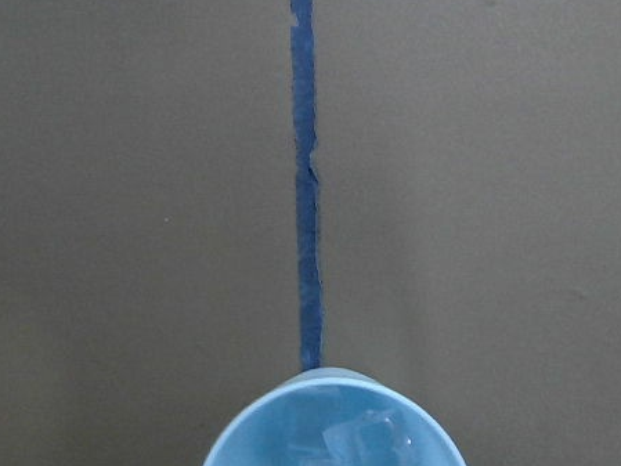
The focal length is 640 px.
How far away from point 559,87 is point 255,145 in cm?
12.7

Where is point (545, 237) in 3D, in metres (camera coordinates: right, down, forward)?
(0.094, 0.002, 0.259)

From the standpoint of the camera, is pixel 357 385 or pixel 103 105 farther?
pixel 103 105

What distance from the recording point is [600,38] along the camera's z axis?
0.262 m

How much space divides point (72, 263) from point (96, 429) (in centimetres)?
6.8

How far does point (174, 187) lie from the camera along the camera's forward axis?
0.870ft

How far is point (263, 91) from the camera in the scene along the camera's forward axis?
0.266 meters

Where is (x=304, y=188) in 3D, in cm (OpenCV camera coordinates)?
(-0.2, -1.8, 26.3)

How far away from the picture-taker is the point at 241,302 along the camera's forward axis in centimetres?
26.2

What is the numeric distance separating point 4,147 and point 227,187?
97 mm

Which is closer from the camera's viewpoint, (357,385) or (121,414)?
(357,385)

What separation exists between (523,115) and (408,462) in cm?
14.3

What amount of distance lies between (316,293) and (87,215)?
101 mm

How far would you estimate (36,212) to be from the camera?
0.267 meters

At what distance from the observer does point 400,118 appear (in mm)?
263

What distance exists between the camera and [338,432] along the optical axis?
9.65 inches

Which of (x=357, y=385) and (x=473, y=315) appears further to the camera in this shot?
(x=473, y=315)

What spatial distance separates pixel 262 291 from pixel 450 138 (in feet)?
0.325

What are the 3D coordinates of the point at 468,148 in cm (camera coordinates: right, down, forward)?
(6.5, -3.5, 26.2)

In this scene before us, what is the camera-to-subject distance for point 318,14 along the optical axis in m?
0.266

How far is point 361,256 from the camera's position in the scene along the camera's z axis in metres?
0.261
